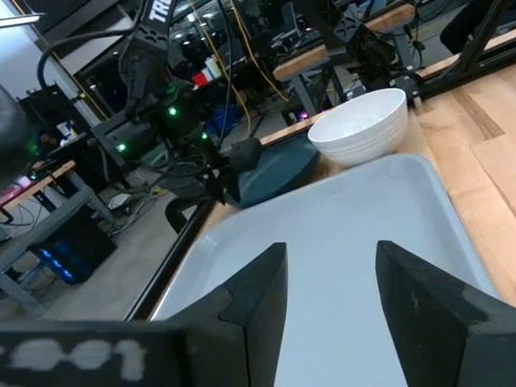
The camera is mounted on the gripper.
Hit the bowl near (x=359, y=133) from its right side, as seen in the image: would it move toward the picture's middle? yes
Would the bowl near (x=359, y=133) appear on the left or right if this photo were shown unmirrored? right
